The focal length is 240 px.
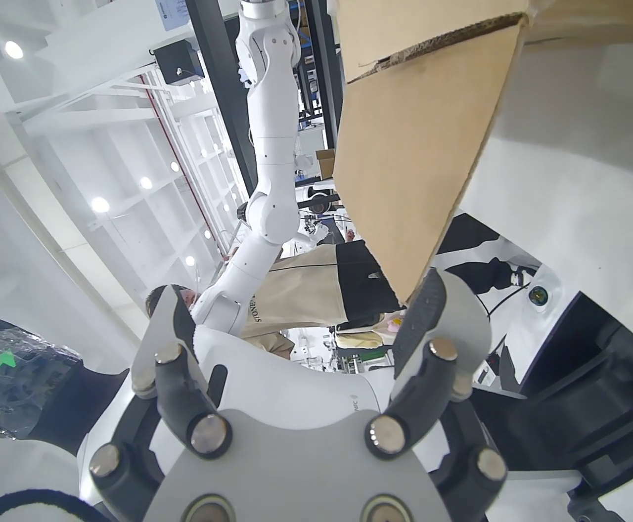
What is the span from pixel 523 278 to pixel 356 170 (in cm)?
109.4

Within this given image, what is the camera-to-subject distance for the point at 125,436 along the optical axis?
66 mm

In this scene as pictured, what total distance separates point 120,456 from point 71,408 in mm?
427

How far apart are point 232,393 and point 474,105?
1.252ft

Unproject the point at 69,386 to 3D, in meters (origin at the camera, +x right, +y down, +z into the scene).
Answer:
(-0.351, 0.183, 0.332)

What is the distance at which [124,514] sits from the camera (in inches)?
2.05

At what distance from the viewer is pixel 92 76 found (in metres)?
2.251

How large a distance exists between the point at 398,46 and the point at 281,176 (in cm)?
37.9

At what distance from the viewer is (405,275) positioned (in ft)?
0.420

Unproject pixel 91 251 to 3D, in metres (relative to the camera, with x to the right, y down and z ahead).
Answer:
(-2.339, -0.106, 2.510)

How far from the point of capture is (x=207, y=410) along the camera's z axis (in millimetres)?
64

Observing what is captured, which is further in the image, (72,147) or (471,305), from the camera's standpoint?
(72,147)

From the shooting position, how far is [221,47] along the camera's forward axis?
2.313 ft

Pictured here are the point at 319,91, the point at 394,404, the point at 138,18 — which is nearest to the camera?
the point at 394,404

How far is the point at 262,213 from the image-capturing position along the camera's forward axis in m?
0.518

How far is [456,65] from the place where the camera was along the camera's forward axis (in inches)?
3.83

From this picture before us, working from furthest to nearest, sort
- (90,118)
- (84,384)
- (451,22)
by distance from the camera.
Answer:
1. (90,118)
2. (84,384)
3. (451,22)

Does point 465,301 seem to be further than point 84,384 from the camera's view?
No

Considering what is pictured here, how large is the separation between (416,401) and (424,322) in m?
0.030

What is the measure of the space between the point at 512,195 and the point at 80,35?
3.773 metres

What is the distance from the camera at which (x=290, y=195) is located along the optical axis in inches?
20.40

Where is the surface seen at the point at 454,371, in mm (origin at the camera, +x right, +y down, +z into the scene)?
(44, 33, 70)

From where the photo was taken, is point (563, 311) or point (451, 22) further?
point (563, 311)
